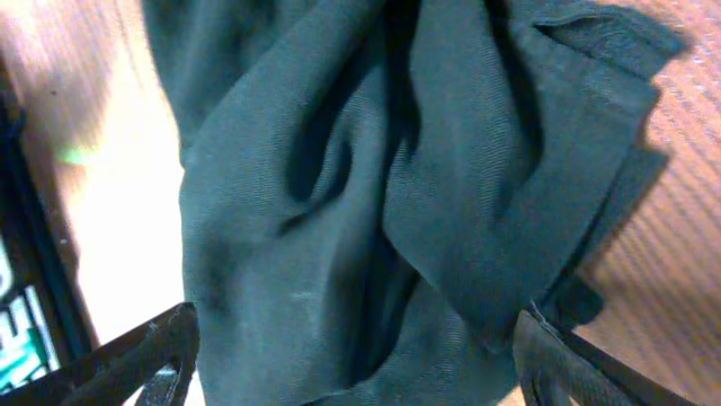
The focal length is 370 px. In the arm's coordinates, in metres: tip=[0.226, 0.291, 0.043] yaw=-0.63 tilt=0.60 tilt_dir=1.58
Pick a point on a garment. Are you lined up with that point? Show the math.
Garment: pixel (417, 164)
Spot straight below the gripper: (401, 300)
Gap right in the picture ≈ 0.007 m
Gap up in the picture ≈ 0.050 m
Picture right, in the arm's axes = (cos(yaw), sin(yaw)) = (cos(-0.63), sin(-0.63)) = (0.808, -0.589)
Picture up, in the arm's axes = (-sin(yaw), cos(yaw)) = (0.589, 0.808)
Move = gap right × picture right + gap up × picture up = 0.007 × (0.808, -0.589) + 0.050 × (0.589, 0.808) = (0.035, 0.036) m
Target = tip + move = (0.226, 0.291) + (0.035, 0.036) = (0.261, 0.327) m
Distance to move = √(0.035² + 0.036²) = 0.050 m
Lined up (within 0.02 m)? 0.050 ≥ 0.02, so no
